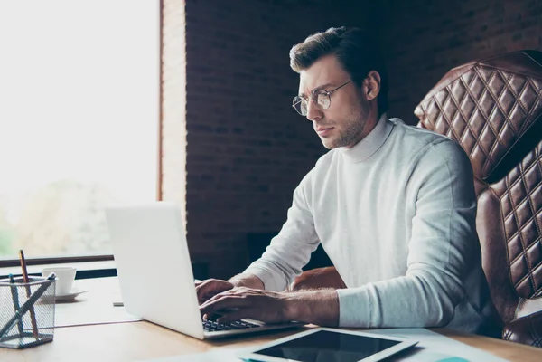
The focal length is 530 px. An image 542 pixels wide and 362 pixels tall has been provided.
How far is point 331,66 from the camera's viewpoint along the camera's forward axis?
165 centimetres

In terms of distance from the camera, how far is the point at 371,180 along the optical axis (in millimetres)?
1640

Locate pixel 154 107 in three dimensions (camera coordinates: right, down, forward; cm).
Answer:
(-92, -58, 416)

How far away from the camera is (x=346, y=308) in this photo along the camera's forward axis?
110 cm

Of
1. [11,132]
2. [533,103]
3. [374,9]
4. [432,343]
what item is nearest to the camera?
[432,343]

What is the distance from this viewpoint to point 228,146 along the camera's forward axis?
13.5 feet

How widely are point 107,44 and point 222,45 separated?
0.86 m

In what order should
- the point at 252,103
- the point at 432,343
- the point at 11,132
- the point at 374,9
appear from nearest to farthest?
the point at 432,343 < the point at 11,132 < the point at 252,103 < the point at 374,9

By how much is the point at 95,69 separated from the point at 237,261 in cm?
177

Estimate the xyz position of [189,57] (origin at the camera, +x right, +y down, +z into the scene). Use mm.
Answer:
(-608, -917, 3951)

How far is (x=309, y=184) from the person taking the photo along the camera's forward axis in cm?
183

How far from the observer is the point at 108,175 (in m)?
3.83

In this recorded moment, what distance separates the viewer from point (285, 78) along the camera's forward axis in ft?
14.7

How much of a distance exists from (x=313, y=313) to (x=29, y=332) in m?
0.56

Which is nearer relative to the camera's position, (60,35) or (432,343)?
(432,343)

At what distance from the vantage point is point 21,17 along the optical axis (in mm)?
3586

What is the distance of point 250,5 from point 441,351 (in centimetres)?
383

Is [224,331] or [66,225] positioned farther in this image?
[66,225]

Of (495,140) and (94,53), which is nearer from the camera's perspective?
(495,140)

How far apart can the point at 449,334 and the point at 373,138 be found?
754 mm

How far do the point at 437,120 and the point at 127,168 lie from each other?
8.37ft

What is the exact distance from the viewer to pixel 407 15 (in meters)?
4.71

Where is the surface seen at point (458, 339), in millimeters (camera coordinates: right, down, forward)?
(353, 299, 1002)
